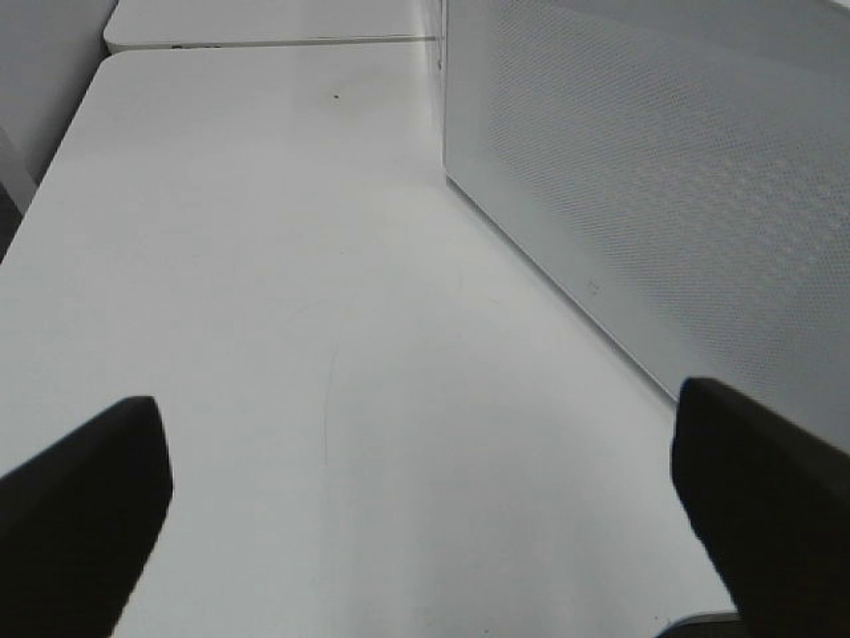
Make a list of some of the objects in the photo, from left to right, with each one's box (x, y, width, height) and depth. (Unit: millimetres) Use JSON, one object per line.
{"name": "gray partition panel", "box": [0, 0, 116, 182], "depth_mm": 648}
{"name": "gray partition panel", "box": [445, 0, 405, 449], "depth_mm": 325}

